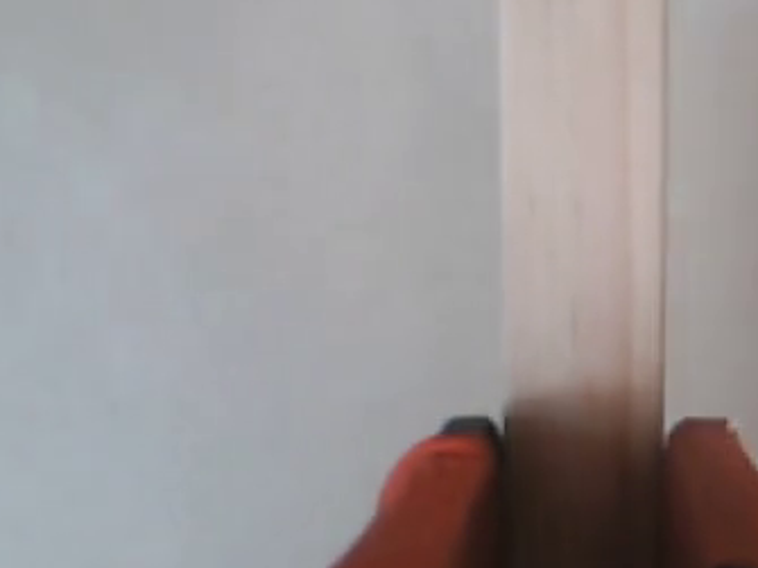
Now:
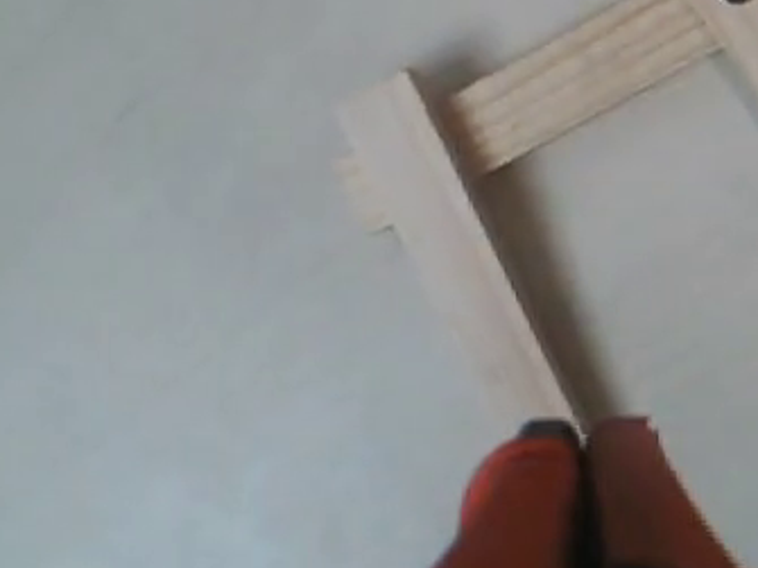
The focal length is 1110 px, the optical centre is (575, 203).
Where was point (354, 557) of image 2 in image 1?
[262, 246]
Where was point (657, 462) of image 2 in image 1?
on the gripper
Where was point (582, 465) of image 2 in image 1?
on the gripper
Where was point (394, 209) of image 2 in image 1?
out of view
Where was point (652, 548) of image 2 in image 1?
on the gripper
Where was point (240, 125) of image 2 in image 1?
out of view
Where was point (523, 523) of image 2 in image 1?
on the gripper
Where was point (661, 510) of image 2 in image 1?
on the gripper
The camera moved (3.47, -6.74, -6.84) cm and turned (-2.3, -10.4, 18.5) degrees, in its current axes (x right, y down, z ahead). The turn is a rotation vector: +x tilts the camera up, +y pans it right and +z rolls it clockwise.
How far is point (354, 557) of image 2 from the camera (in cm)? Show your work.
Same point in image 1: (262, 246)
Lens distortion: small
Without the rotation = (262, 246) rotated by (2.3, 10.4, -18.5) degrees = (490, 264)
Parallax in y = 264 − 557 = -293 px
Pixels from centre = 264 − 203 = 61 px
Depth = (focal length × move down − pixels from centre × move ahead) / parallax = (1110 × (-6.74) − 61 × (-6.84)) / (-293) = (-7481.4 − (-417.24)) / (-293) = -7064.16 / (-293) = 24.1 cm
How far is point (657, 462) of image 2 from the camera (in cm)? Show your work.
Same point in image 1: it moves with the camera, so can't triangulate
Depth by eye ≈ 10.3 cm
